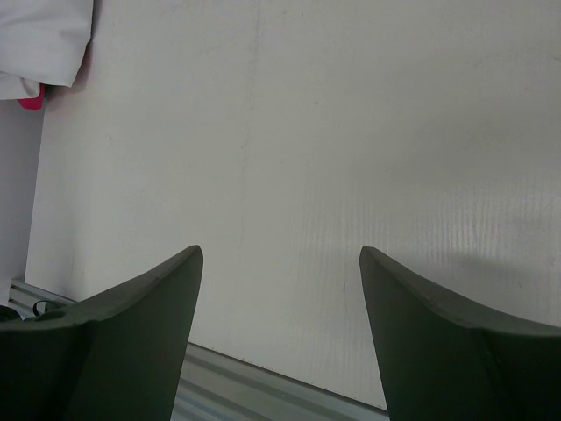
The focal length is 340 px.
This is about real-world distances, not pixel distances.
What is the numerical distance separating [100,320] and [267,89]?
1.094 ft

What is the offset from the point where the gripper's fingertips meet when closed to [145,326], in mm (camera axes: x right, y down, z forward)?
(-34, 12, -60)

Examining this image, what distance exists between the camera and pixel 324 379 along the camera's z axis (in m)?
0.30

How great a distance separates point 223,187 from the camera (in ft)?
1.28

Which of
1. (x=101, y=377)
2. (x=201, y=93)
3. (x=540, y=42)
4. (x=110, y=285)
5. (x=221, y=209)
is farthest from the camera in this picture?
(x=110, y=285)

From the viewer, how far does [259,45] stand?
0.38 m

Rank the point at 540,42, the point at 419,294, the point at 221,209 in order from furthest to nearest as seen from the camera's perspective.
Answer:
1. the point at 221,209
2. the point at 540,42
3. the point at 419,294

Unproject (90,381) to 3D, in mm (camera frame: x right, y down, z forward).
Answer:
(-37, 32, 65)

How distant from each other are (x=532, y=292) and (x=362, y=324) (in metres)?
0.12

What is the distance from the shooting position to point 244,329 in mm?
353

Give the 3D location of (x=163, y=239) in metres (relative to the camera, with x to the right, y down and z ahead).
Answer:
(-0.154, 0.031, 0.445)

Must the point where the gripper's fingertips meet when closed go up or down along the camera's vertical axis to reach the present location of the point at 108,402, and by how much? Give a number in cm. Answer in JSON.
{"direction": "down", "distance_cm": 2.3}

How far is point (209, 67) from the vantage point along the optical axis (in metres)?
0.42

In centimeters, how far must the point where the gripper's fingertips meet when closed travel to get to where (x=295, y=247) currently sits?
17.7

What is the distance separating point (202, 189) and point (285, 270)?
0.15m

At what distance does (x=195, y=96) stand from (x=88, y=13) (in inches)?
13.37

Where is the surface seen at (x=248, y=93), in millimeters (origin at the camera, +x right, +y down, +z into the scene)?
(-37, -136, 380)

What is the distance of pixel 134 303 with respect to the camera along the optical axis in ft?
0.28

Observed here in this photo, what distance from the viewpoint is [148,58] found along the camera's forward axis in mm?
507

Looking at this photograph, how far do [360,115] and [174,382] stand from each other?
256 millimetres

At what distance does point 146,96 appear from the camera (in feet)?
1.64

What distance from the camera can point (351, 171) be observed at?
0.30 m

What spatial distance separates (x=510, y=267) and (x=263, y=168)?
23.2cm

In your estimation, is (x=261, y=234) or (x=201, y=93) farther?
(x=201, y=93)

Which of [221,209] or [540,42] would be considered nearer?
[540,42]

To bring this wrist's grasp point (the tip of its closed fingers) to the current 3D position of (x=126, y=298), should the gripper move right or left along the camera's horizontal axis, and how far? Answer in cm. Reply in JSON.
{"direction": "left", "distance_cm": 3.8}

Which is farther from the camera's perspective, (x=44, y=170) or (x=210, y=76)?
(x=44, y=170)
